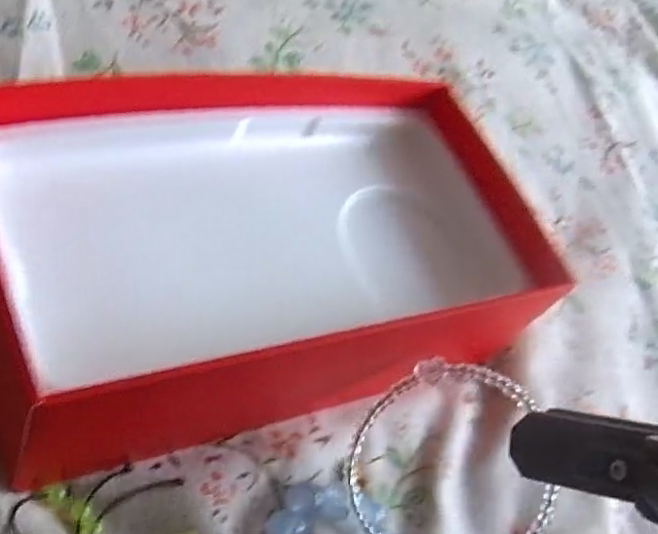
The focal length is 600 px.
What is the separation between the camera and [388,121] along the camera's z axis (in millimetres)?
265

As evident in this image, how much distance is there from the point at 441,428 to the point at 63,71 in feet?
0.65

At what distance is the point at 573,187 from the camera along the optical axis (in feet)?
1.23

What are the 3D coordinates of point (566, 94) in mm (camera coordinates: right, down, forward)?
(150, -111, 424)

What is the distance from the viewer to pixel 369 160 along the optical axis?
0.833 feet

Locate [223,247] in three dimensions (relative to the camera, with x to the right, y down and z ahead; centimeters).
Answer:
(-3.0, -0.6, 20.4)

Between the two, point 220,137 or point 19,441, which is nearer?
point 19,441

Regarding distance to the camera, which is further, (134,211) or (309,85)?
(309,85)

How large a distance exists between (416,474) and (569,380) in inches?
3.60

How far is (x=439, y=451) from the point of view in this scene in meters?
0.24

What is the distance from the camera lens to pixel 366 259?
0.754ft

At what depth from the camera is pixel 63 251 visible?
17.7cm

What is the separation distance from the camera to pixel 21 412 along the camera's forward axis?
139mm

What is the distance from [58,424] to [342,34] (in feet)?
0.87

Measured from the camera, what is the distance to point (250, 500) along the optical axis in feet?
0.66

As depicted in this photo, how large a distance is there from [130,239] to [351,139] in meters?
0.10

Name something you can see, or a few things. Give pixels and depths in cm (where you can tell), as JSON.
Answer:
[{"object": "thin black cord", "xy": [81, 533]}, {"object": "red box", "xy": [248, 384], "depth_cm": 17.7}, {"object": "ring", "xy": [443, 472]}]

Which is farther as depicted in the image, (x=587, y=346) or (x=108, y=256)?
(x=587, y=346)
